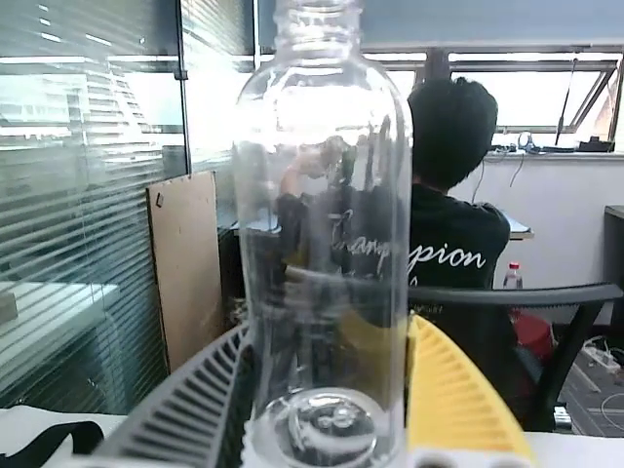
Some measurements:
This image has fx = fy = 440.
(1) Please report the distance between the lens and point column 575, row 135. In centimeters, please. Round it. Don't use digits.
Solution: two hundred sixty-five centimetres
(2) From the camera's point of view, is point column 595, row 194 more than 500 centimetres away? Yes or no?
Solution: no
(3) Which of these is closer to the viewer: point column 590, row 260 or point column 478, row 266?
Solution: point column 478, row 266
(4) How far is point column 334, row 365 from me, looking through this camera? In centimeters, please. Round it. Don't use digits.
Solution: eleven centimetres
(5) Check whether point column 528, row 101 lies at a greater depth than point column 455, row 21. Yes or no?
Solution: yes
